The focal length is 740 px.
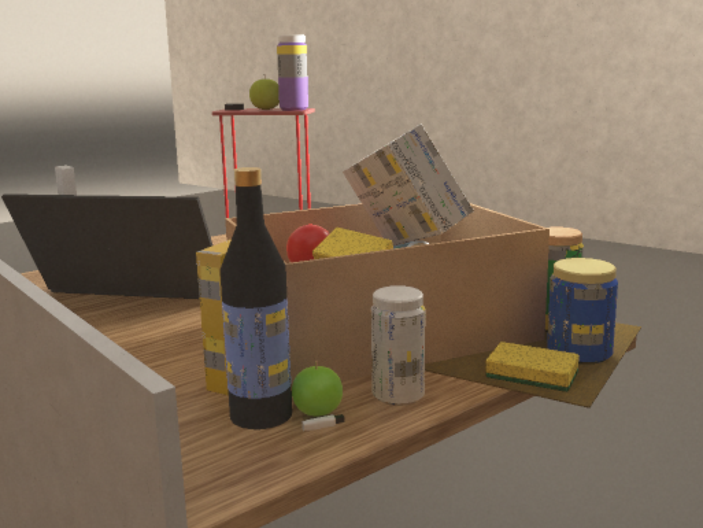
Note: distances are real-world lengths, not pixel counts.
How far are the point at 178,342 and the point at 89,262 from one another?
0.975 ft

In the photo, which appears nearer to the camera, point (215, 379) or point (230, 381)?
point (230, 381)

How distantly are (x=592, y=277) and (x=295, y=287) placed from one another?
0.395m

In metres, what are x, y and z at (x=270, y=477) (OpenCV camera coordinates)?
(-0.084, 0.221, 0.769)

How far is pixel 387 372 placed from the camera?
0.904 m

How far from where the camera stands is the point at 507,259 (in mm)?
1046

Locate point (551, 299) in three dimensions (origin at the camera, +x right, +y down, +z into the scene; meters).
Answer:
(0.277, 0.049, 1.033)

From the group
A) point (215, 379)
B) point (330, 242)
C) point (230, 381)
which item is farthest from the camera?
point (330, 242)

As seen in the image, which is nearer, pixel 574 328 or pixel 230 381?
pixel 230 381

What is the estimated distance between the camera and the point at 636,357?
8.515 ft

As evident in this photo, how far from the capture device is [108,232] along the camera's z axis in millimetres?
1252

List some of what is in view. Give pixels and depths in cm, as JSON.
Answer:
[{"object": "sponge", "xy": [533, 366], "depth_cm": 95.5}, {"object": "jar", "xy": [583, 309], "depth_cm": 99.6}, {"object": "box", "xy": [409, 189], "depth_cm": 104.7}, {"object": "bottle", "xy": [255, 314], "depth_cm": 82.8}]

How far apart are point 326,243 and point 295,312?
0.192 meters

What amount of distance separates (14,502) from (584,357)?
90.4cm

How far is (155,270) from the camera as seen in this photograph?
1.298 meters

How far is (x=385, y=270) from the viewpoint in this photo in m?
0.971

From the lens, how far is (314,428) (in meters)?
0.860

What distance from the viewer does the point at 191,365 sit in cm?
104.8
